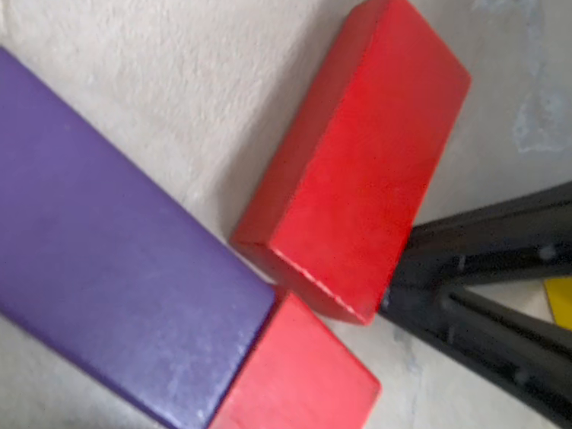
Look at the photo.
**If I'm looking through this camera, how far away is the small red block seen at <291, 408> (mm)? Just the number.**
95

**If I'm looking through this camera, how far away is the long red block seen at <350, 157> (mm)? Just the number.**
106

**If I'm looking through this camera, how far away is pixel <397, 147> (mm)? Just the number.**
114

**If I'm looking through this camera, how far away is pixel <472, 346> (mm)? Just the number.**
121

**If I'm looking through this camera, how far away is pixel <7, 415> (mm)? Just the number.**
76

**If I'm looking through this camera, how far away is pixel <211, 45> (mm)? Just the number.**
101

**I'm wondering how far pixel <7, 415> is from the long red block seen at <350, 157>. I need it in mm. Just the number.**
76

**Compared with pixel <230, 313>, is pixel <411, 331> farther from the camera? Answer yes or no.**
Yes.

